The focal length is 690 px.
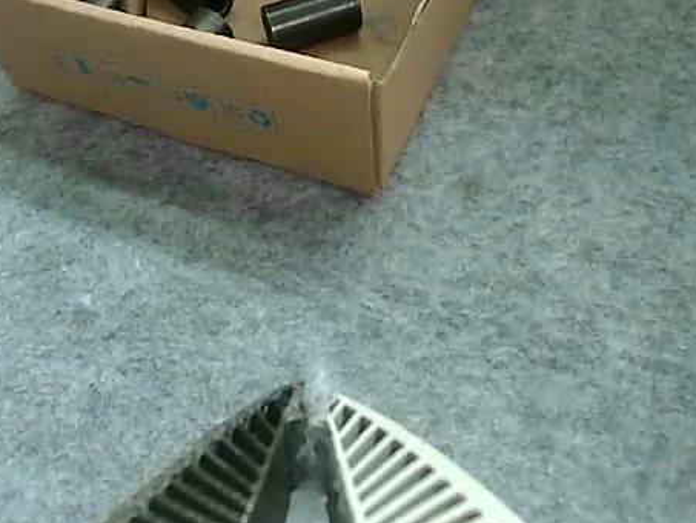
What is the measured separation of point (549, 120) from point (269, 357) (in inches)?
5.07

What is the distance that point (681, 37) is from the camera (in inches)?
10.40

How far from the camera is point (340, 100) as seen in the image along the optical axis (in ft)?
0.649

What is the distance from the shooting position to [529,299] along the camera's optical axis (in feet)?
0.691

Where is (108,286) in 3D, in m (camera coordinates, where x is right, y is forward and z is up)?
(-0.076, 0.220, -0.008)

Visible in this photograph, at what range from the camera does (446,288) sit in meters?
0.214

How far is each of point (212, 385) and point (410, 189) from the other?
0.092m

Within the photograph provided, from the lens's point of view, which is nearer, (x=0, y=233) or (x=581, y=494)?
(x=581, y=494)

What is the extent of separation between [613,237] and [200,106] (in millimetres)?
139

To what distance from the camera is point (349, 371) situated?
0.200m

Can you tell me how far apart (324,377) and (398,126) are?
3.30 inches

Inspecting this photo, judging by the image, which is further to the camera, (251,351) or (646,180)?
(646,180)

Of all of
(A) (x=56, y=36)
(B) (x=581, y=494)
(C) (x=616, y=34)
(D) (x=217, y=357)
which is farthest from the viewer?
(C) (x=616, y=34)

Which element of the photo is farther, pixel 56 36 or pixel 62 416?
pixel 56 36

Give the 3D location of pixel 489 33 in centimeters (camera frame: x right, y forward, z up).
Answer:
(5.4, 27.2, 8.7)

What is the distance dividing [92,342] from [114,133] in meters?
0.084

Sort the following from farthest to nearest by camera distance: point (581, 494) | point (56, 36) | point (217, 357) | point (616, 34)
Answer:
1. point (616, 34)
2. point (56, 36)
3. point (217, 357)
4. point (581, 494)

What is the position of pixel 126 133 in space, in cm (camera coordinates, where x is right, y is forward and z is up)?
(-8.0, 25.3, 4.7)

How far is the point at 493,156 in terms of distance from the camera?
0.240 meters

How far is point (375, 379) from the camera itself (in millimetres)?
199

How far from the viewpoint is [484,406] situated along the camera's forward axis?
0.193 meters

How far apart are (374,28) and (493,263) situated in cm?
11.0

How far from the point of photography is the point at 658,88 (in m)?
0.252
